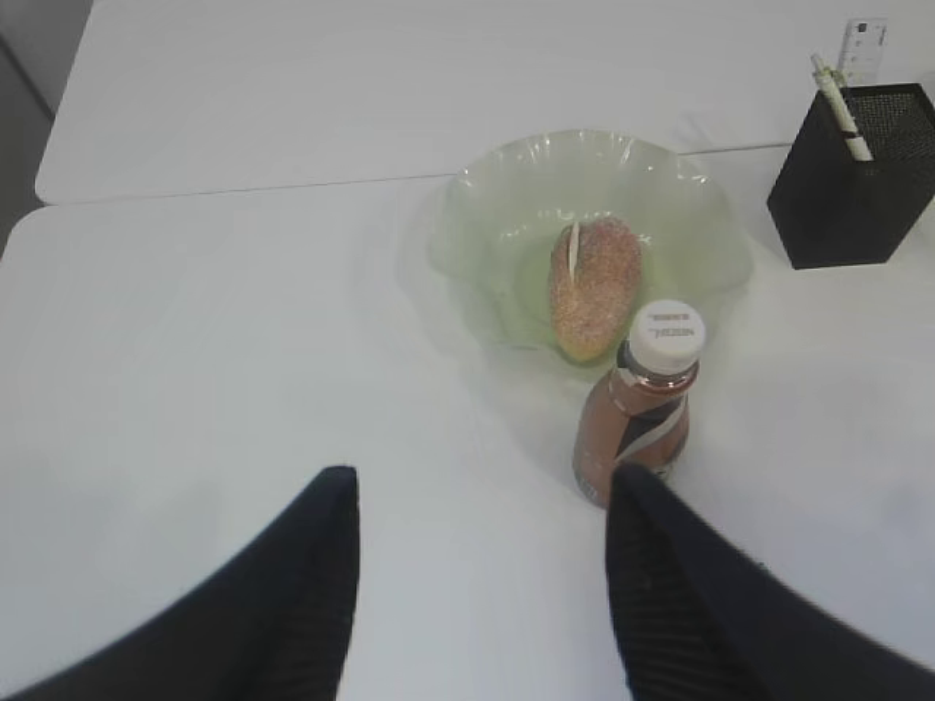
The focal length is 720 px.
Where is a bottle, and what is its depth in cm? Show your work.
Location: (642, 402)
Edge pixels: (594, 387), (688, 424)
Apparent size = √((688 - 594)² + (424 - 387)²) = 101 px
Physical size ≈ 5.0 cm
Depth = focal length · physical size / apparent size = 720 · 5.0 / 101 = 35.6 cm
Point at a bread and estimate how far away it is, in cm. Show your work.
Location: (592, 285)
Edge pixels: (595, 218), (595, 361)
Apparent size = 361 - 218 = 143 px
Physical size ≈ 10.1 cm
Depth = focal length · physical size / apparent size = 720 · 10.1 / 143 = 50.9 cm
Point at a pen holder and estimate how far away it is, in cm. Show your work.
Location: (855, 175)
Edge pixels: (850, 86), (850, 265)
Apparent size = 265 - 86 = 179 px
Physical size ≈ 12.6 cm
Depth = focal length · physical size / apparent size = 720 · 12.6 / 179 = 50.7 cm
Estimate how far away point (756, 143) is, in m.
0.617
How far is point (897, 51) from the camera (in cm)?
68.2
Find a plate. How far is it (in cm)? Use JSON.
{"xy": [687, 235], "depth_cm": 52.9}
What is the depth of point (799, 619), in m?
0.075
